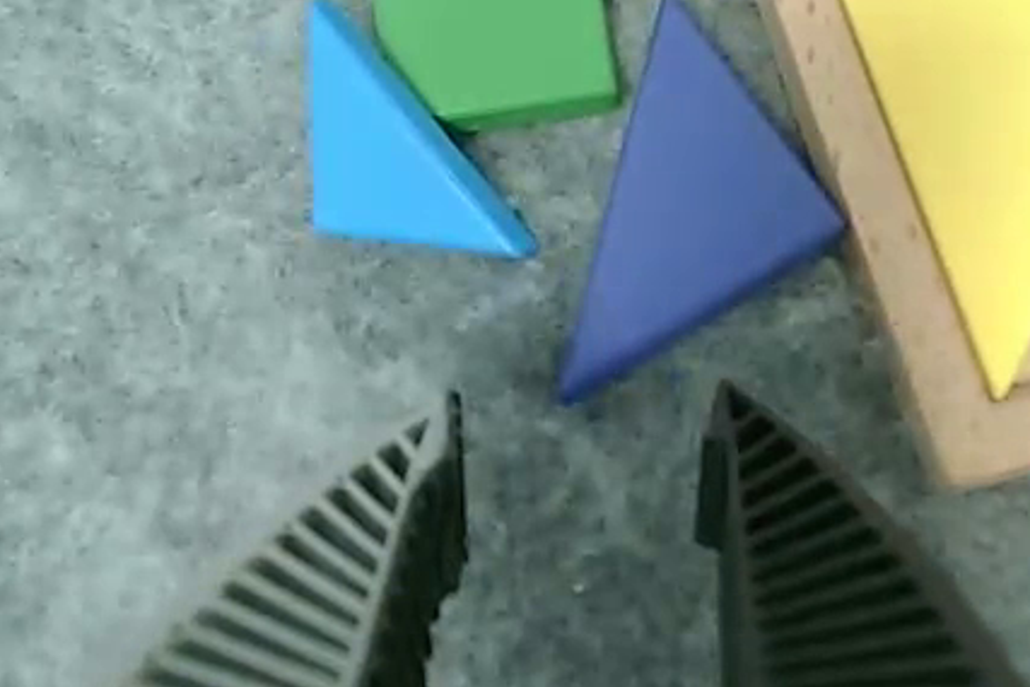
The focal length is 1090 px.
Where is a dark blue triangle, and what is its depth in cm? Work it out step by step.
Location: (715, 213)
Endpoints: (611, 195), (821, 251)
Apparent size = √((821 - 611)² + (251 - 195)²) = 217 px
Physical size ≈ 3.1 cm
Distance = focal length × physical size / apparent size = 1090 × 3.1 / 217 = 15.6 cm
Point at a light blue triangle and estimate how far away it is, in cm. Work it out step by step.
Location: (394, 179)
Endpoints: (311, 220), (434, 118)
Apparent size = √((434 - 311)² + (220 - 118)²) = 160 px
Physical size ≈ 2.4 cm
Distance = focal length × physical size / apparent size = 1090 × 2.4 / 160 = 16.4 cm
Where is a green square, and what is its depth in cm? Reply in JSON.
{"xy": [490, 3], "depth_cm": 17.0}
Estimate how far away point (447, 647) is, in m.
0.149
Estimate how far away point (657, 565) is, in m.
0.151
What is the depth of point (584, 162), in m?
0.170
